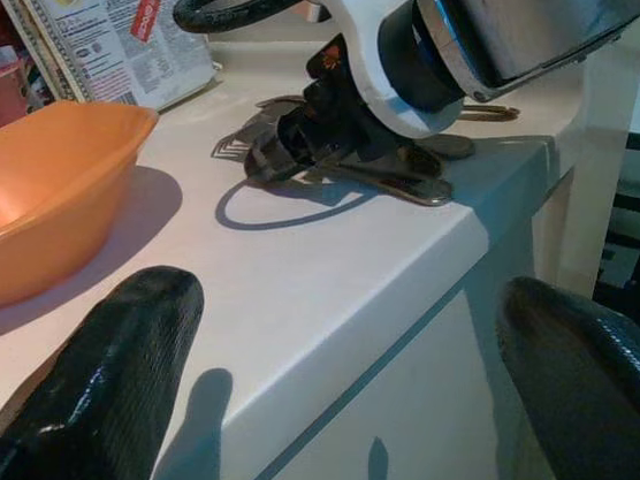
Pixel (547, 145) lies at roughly 260 mm from the camera.
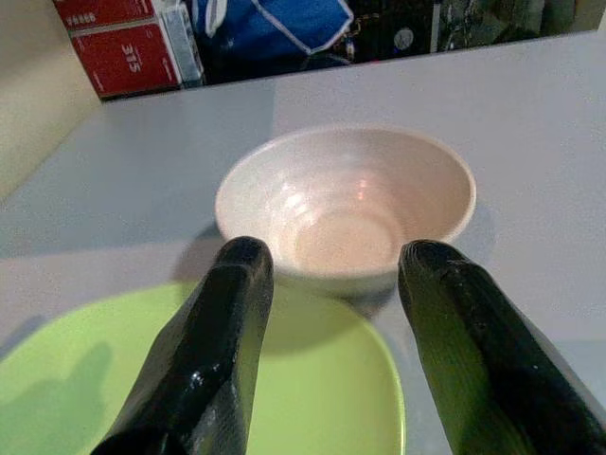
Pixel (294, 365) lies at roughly 205 mm from the camera.
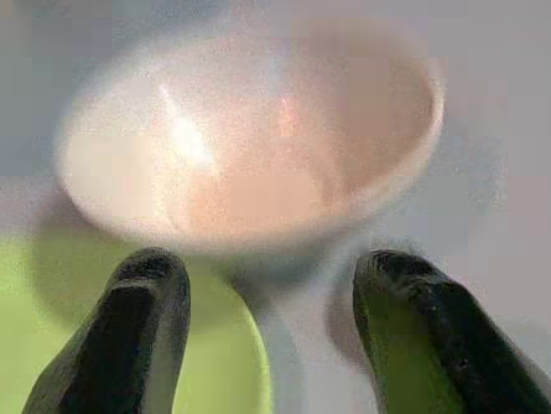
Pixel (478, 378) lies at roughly 64 mm from the camera.
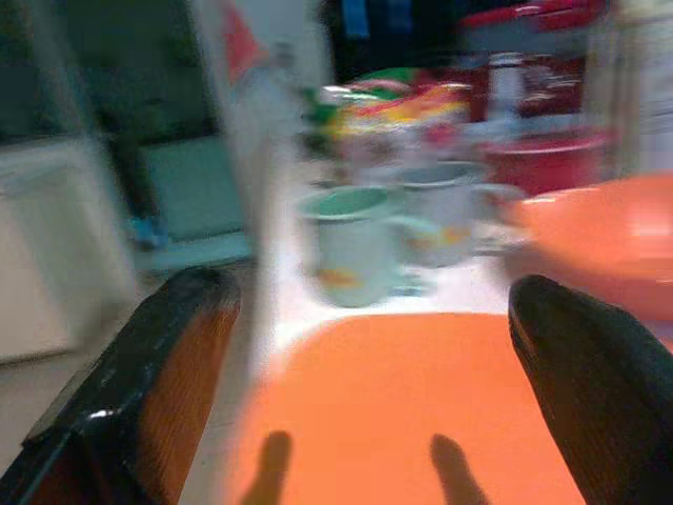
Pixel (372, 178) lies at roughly 484 mm from the camera.
